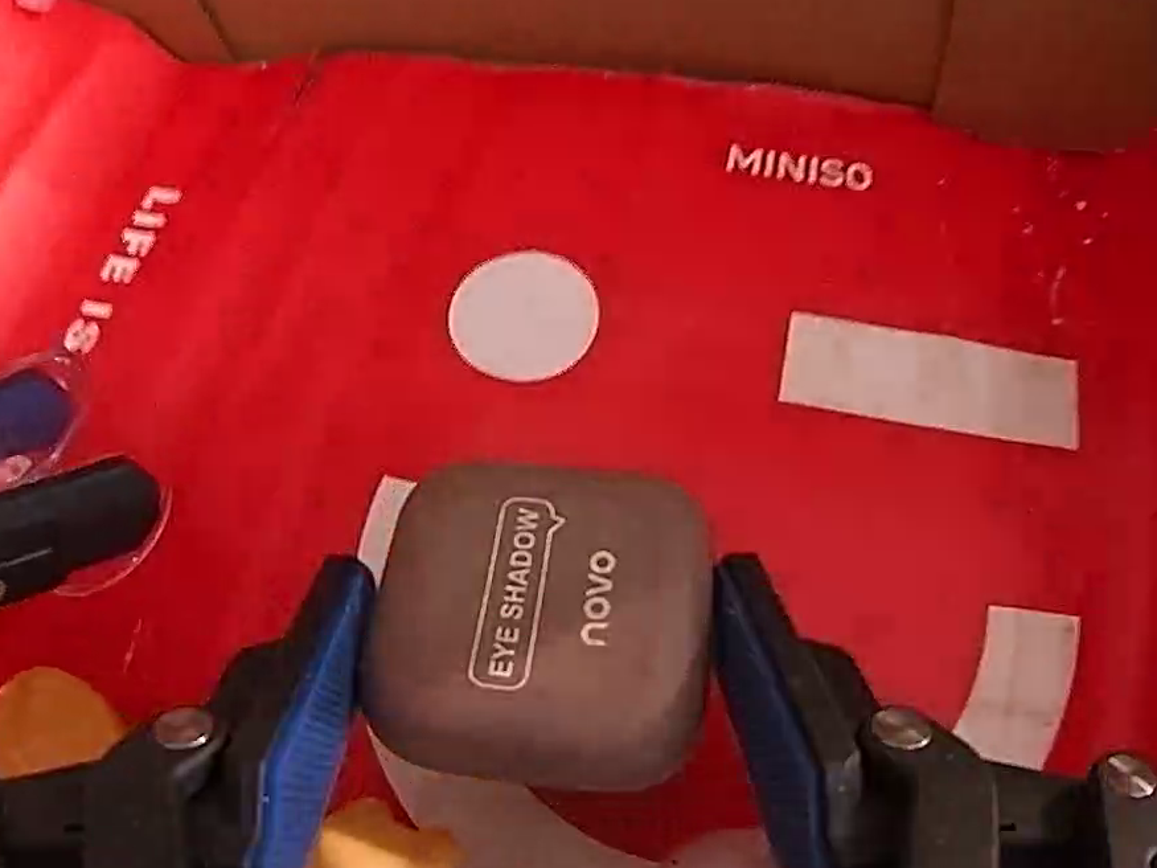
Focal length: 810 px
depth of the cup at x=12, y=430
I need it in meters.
0.135m
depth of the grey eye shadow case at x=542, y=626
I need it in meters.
0.105m
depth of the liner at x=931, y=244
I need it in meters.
0.164m
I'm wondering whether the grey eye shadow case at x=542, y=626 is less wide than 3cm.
no
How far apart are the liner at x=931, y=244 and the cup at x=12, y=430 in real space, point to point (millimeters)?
196mm
